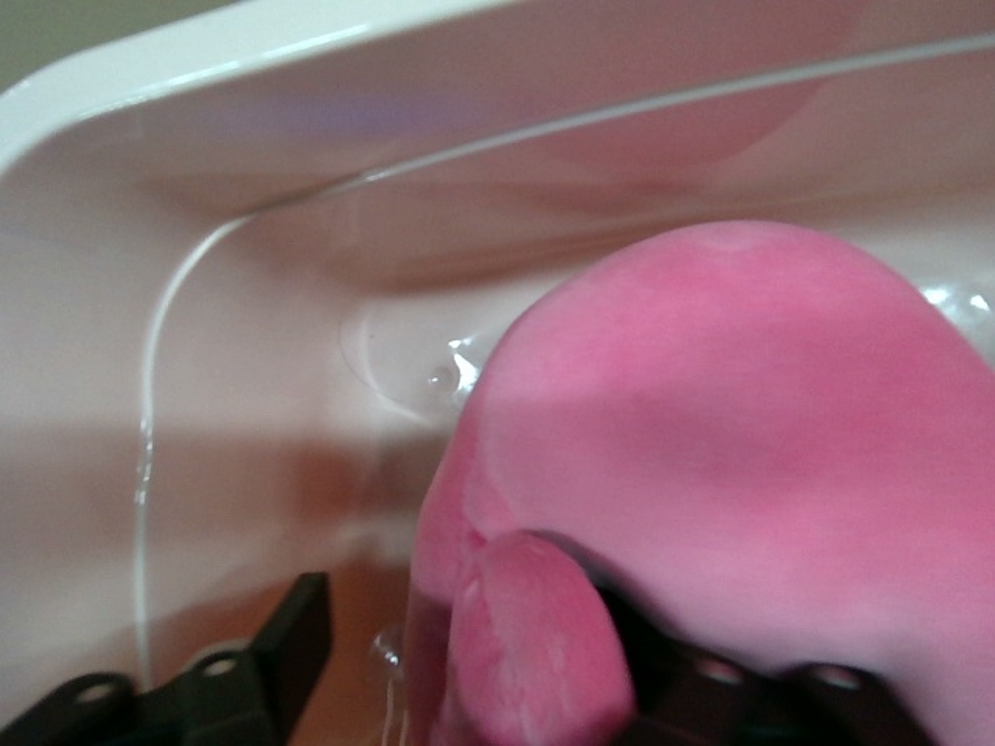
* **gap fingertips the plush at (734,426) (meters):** 0.092
